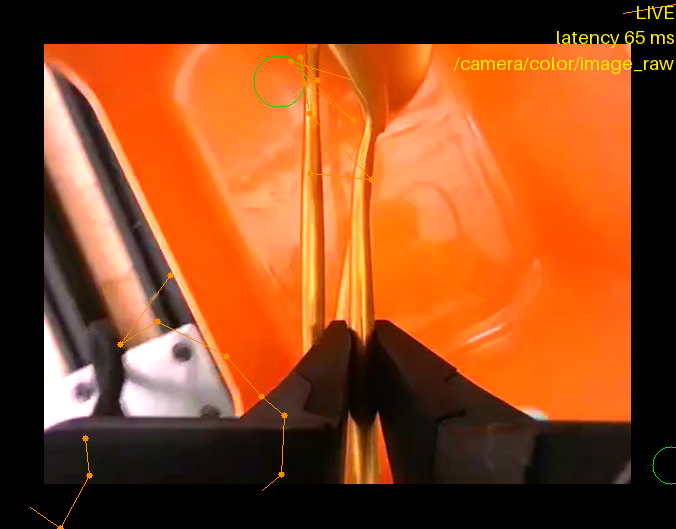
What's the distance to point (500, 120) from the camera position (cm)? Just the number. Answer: 16.4
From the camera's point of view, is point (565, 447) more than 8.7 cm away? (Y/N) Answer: N.
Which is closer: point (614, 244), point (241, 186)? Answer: point (614, 244)
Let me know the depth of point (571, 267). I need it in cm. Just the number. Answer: 16.8
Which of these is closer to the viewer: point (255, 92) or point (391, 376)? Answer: point (391, 376)
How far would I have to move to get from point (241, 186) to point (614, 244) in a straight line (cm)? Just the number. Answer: 15.4
